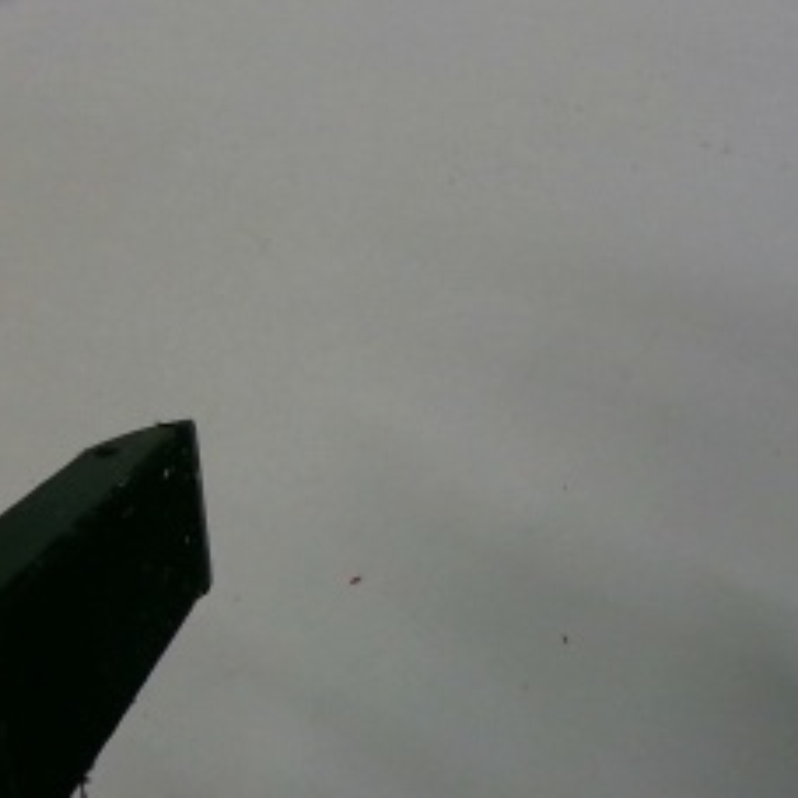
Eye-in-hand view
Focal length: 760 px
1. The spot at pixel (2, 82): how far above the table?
It's 0.0 inches up.
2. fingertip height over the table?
The tips are 1.2 inches up.
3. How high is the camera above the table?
It's 5.0 inches up.
